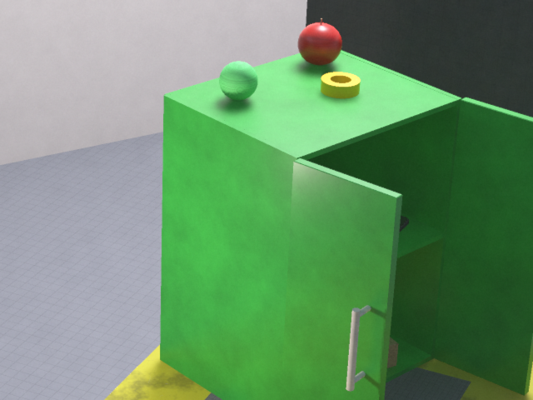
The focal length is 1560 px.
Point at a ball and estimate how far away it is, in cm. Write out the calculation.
Position in the image: (238, 80)
Edges: (219, 80), (257, 80)
Size in pixels = 257 − 219 = 38 px
Actual size ≈ 5.6 cm
Depth = focal length × actual size / size in pixels = 1560 × 5.6 / 38 = 229.9 cm
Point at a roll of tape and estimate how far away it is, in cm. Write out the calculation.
Position in the image: (340, 85)
Edges: (321, 85), (359, 85)
Size in pixels = 359 − 321 = 38 px
Actual size ≈ 5.7 cm
Depth = focal length × actual size / size in pixels = 1560 × 5.7 / 38 = 234.0 cm
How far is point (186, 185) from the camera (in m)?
2.31
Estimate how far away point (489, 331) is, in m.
2.44
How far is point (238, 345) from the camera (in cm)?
232.7
